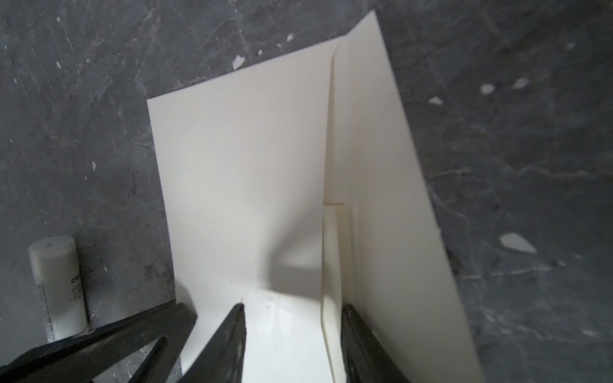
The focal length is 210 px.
1. How far apart are the fingertips and the small white glue-stick tube at (54, 259)?
20 cm.
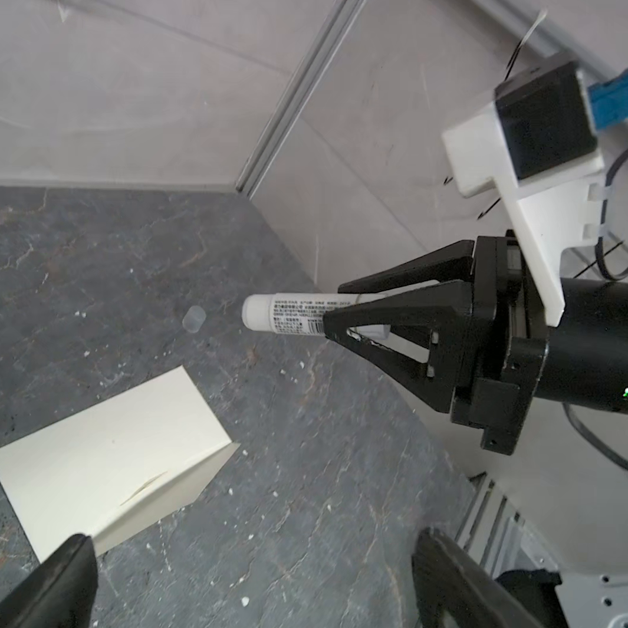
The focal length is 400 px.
2. How far apart are the fingertips and the white glue stick at (290, 314)?
17 cm.
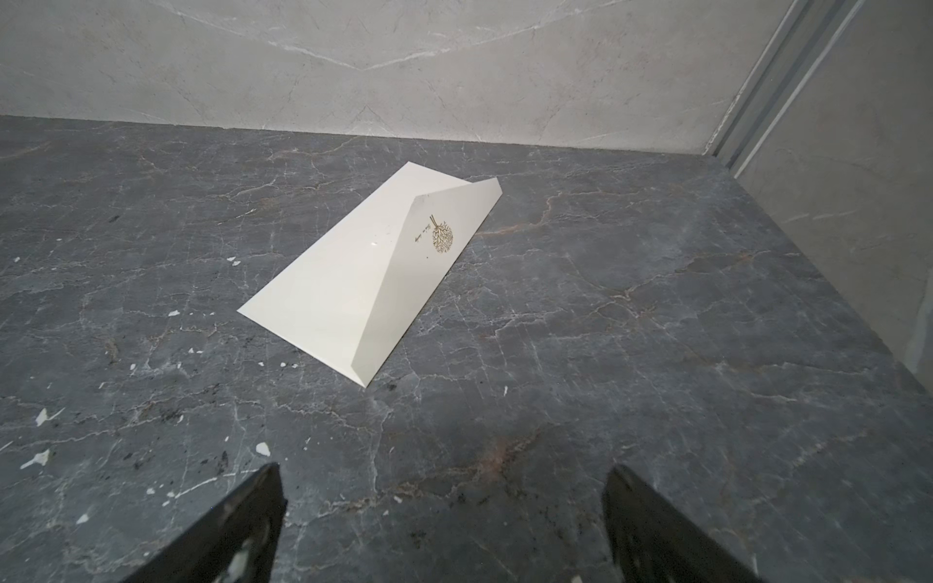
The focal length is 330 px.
3. How far apart are the fingertips and the envelope at (345, 300)?
16 cm.
